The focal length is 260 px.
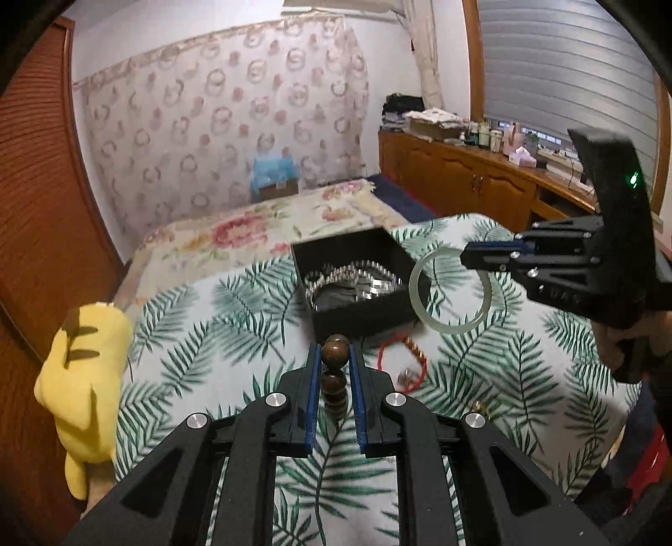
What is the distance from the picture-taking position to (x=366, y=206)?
4.024 ft

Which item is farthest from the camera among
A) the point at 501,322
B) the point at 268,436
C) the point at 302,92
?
the point at 302,92

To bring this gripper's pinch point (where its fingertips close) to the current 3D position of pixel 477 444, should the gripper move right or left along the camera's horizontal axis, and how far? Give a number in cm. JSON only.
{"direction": "right", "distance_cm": 3.9}

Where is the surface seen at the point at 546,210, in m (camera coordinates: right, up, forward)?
(1.051, 0.379, 0.930)

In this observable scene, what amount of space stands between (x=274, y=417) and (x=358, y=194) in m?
1.378

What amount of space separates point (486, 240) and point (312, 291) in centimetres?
32.9

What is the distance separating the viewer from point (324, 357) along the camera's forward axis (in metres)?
0.115

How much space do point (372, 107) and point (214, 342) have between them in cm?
232.7

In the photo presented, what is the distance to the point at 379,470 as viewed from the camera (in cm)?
16.7

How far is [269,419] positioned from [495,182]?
1.571 meters

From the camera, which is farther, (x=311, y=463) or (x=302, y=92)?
(x=302, y=92)

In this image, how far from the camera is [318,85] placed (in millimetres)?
1587

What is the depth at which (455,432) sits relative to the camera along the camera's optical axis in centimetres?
6.5

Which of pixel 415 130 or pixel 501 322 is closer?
pixel 501 322

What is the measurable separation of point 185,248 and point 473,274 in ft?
3.700

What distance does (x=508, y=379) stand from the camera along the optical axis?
0.690 ft

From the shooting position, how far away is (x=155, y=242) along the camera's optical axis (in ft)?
3.447

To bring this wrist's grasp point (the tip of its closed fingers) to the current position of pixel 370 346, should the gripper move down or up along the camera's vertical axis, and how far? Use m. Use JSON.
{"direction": "down", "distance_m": 0.029}

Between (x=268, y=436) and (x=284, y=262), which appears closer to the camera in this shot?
(x=268, y=436)

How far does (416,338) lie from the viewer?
0.875 ft

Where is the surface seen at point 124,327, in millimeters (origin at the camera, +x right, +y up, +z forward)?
(-523, -102, 474)

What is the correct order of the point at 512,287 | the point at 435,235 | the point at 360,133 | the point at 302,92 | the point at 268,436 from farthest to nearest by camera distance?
the point at 360,133 > the point at 302,92 > the point at 435,235 > the point at 512,287 > the point at 268,436

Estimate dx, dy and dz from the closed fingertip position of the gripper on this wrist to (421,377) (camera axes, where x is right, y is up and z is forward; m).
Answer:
(0.083, -0.053, 0.098)

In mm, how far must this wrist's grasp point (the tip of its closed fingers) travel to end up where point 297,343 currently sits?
153

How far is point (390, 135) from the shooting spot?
1.902 metres

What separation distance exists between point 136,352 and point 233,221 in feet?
3.436

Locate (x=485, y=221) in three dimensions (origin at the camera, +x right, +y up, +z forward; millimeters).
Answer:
(311, 135, 461)
